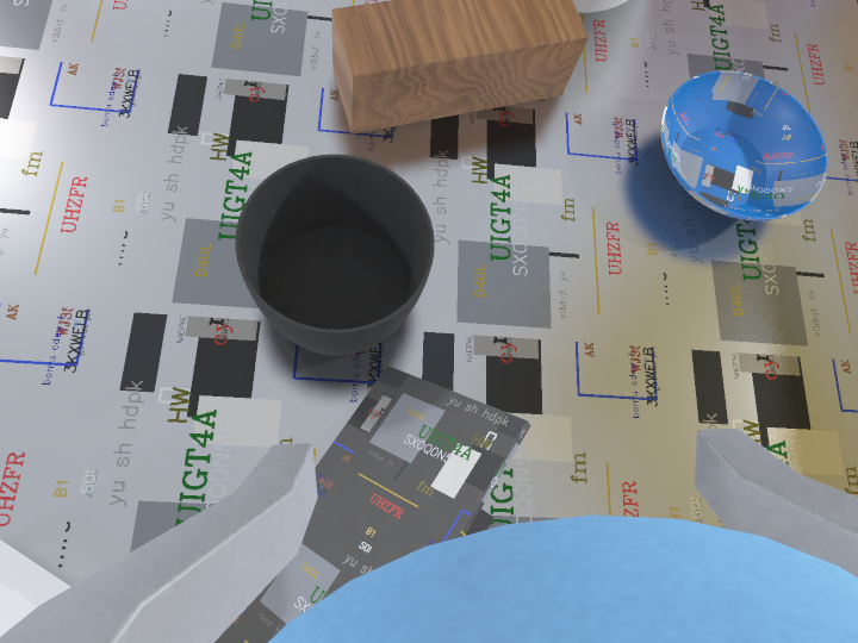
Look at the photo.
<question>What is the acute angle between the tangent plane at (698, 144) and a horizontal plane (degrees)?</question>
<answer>0 deg</answer>
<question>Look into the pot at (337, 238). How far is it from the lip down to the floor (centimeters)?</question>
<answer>6.5 cm</answer>
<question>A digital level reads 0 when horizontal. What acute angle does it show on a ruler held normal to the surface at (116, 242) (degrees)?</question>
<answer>90 deg</answer>
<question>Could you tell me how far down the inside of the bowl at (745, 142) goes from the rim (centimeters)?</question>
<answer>2.8 cm</answer>
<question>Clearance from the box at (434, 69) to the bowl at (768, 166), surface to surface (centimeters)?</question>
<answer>6.5 cm</answer>
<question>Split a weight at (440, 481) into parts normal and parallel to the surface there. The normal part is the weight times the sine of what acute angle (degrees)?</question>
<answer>53 deg</answer>
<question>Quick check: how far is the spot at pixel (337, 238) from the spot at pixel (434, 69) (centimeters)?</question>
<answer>11.9 cm</answer>
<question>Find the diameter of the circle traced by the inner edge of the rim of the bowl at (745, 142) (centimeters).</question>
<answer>11.1 cm</answer>
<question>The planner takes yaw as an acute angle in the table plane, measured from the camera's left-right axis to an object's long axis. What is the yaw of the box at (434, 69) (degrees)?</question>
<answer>17 deg</answer>
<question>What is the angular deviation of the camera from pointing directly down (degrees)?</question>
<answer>21 deg</answer>
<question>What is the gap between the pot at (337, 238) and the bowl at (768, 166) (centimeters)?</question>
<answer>17.3 cm</answer>
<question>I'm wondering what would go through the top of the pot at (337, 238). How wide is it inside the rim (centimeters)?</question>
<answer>9.9 cm</answer>
